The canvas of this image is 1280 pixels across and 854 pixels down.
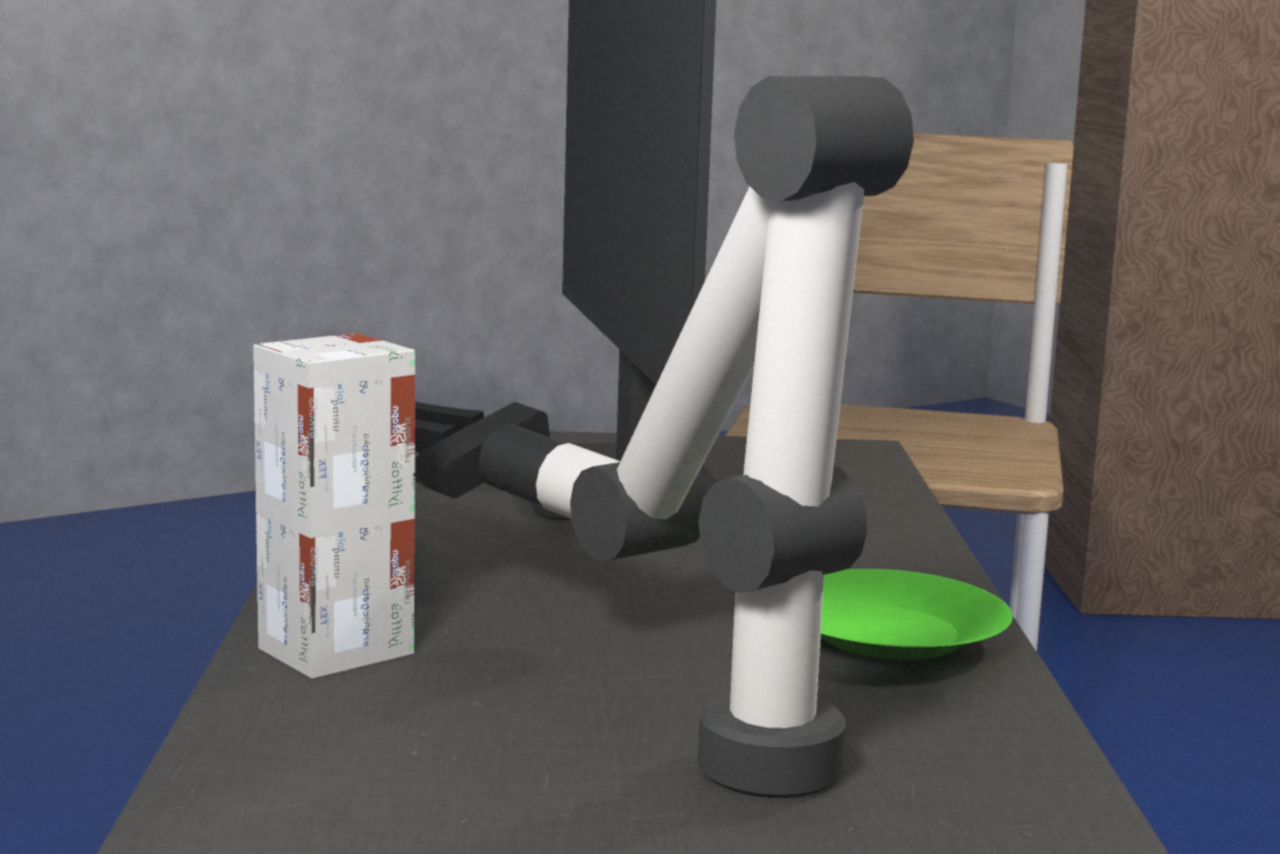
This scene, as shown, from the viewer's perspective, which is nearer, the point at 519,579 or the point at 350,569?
the point at 350,569

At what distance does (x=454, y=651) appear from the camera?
3.879 ft

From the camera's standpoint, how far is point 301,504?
110.9cm

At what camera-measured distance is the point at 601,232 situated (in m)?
1.620

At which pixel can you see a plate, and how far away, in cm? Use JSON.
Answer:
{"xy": [906, 613], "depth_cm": 127.2}

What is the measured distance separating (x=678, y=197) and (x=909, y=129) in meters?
0.427

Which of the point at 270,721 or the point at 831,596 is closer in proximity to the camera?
the point at 270,721

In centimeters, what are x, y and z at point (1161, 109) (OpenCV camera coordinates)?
(84.9, -51.7, 297.9)

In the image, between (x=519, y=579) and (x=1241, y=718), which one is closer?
(x=519, y=579)

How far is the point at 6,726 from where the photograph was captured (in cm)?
256.0

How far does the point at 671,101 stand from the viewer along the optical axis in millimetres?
1348

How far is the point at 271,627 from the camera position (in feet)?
3.798

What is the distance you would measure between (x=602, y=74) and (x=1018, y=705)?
2.391 feet

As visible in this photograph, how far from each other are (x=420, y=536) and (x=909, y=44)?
11.037ft

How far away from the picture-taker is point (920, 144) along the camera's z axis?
8.266 ft

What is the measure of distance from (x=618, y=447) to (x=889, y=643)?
0.459 m

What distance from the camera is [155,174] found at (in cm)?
353.4

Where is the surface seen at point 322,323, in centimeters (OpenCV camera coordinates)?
(-65.9, -21.5, 379.6)
